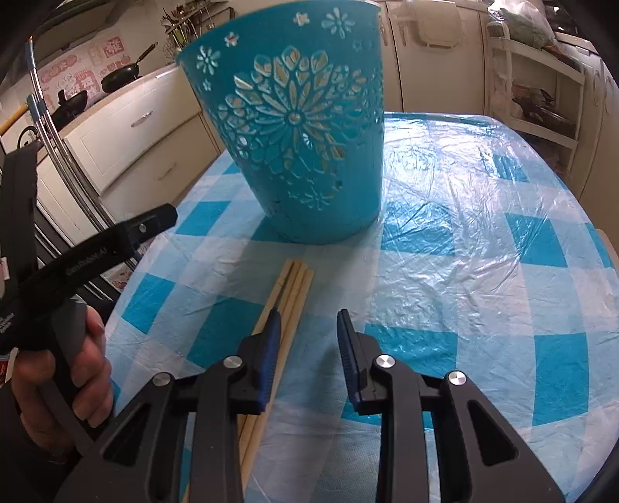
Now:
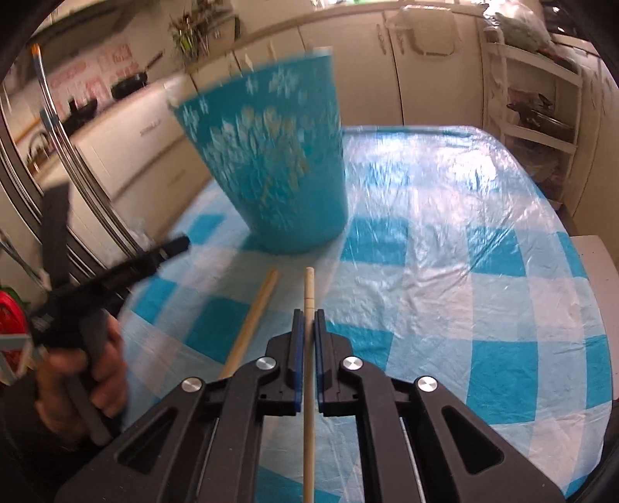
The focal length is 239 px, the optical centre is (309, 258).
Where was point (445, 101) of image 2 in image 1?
[447, 95]
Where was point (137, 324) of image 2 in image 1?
[128, 333]
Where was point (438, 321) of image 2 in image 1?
[500, 317]
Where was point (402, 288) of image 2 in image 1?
[458, 281]
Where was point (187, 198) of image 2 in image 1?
[179, 193]
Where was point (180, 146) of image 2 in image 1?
[173, 138]
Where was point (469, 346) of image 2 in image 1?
[532, 343]
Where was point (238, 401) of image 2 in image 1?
on the gripper
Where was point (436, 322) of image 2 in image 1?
[497, 318]
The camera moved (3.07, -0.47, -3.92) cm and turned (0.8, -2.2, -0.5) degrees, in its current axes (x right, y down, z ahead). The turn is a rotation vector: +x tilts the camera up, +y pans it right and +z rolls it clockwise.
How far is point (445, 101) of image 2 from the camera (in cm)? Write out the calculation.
Same point in image 1: (447, 95)
Lens distortion: too large to triangulate
Estimated depth ≈ 69.1 cm
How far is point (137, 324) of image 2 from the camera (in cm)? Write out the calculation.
Same point in image 1: (128, 333)
Lens distortion: too large to triangulate
Estimated depth ≈ 20.8 cm
